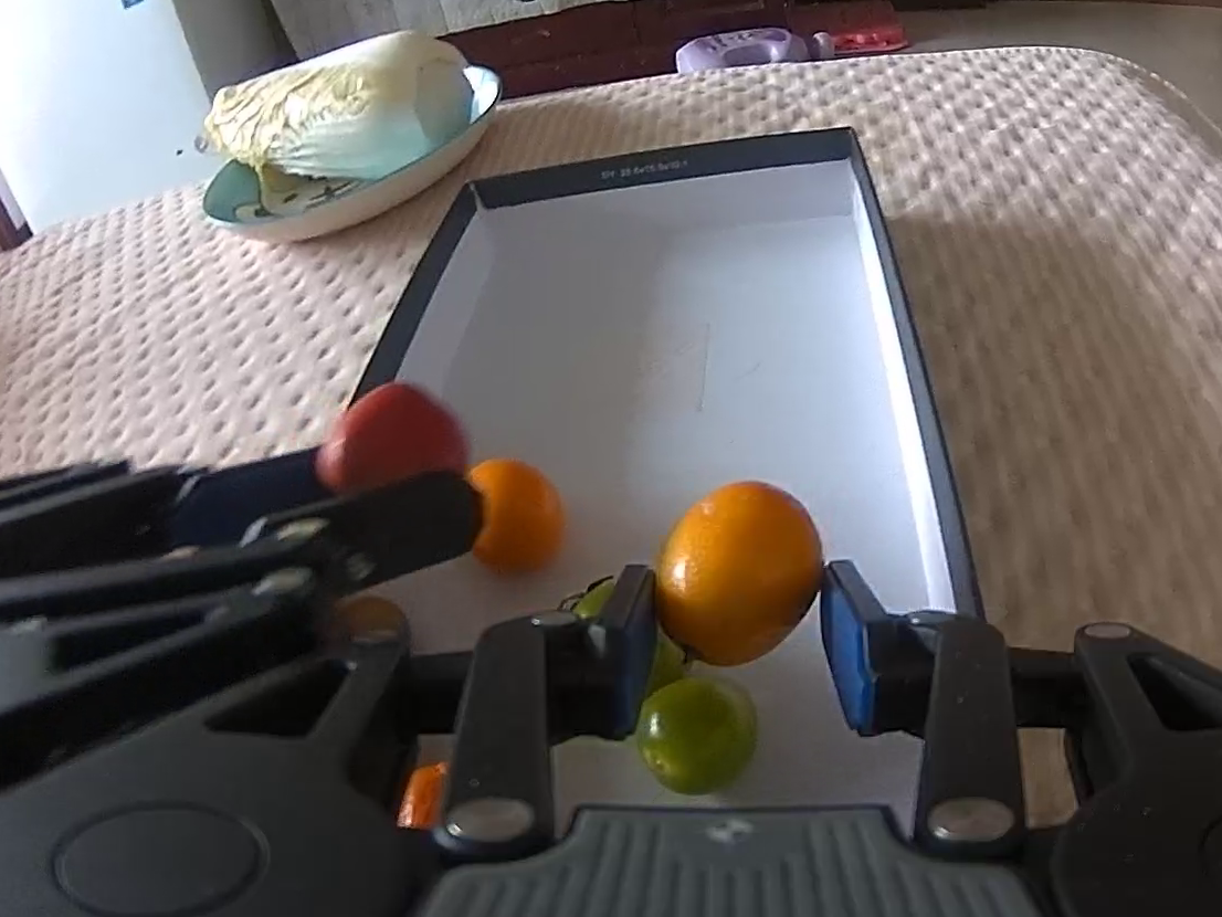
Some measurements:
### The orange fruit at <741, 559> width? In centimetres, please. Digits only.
3

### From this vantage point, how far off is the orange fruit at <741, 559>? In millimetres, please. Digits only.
135

